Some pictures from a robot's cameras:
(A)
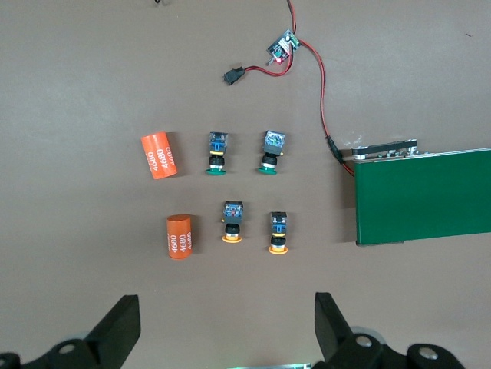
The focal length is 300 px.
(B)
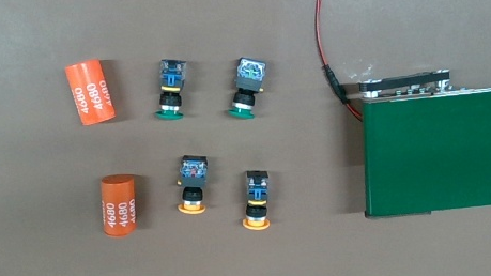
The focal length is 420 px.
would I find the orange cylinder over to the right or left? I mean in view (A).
Left

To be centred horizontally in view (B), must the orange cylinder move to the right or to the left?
Right

